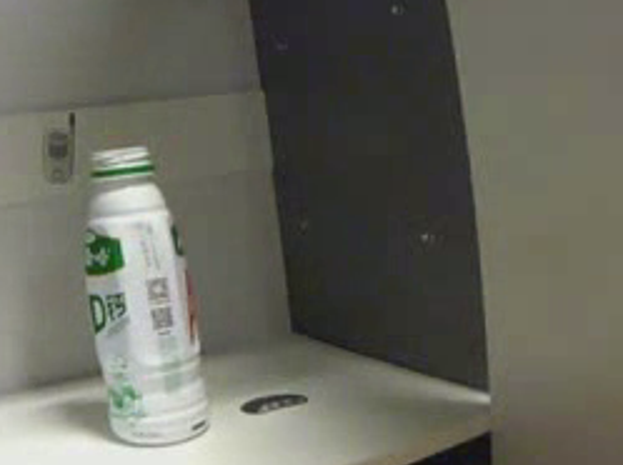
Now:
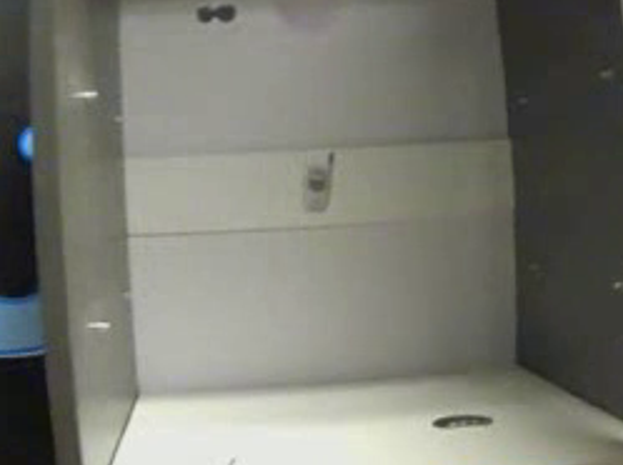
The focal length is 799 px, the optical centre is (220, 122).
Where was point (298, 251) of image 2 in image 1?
[43, 228]
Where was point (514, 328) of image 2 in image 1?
[286, 294]
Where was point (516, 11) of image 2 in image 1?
out of view
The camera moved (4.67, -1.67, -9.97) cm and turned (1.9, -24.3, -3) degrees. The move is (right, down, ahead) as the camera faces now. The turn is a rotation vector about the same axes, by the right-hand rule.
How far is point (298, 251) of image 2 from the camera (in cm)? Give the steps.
Same point in image 1: (43, 228)
Lens distortion: too large to triangulate
Estimated depth ≈ 72.9 cm
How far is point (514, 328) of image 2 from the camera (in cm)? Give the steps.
Same point in image 1: (286, 294)
Lens distortion: too large to triangulate
Estimated depth ≈ 72.0 cm
